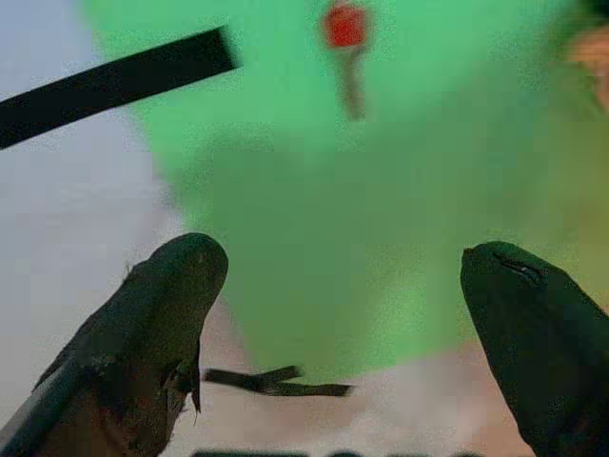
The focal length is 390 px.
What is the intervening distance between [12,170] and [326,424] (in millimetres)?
322

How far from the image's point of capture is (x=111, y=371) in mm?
57

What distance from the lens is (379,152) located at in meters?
0.209

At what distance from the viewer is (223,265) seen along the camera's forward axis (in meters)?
0.104

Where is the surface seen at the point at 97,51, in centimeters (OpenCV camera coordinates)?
(-8.8, -7.4, 16.1)

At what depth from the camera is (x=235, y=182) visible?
0.206 metres

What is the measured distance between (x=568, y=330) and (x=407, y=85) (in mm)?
154

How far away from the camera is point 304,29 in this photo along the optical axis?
0.549 ft

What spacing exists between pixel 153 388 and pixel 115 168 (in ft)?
0.507

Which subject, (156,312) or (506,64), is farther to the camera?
(506,64)

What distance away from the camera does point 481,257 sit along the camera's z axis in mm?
91

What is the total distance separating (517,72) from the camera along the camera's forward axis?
193 millimetres

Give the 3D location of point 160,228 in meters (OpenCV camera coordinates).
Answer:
(-0.082, 0.001, 0.216)

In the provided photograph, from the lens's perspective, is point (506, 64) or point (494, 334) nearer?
point (494, 334)

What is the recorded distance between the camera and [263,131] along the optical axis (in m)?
0.193

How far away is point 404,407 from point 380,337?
121 millimetres

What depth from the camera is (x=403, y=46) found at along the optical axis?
0.583 ft

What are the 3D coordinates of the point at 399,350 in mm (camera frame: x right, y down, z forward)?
(74, 100, 314)

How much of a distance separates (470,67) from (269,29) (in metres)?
0.099

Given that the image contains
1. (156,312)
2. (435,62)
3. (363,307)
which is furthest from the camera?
(363,307)

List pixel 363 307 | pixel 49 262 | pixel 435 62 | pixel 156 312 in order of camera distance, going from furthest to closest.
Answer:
pixel 363 307 → pixel 49 262 → pixel 435 62 → pixel 156 312

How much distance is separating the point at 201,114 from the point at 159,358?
0.141 metres

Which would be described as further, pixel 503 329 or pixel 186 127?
pixel 186 127
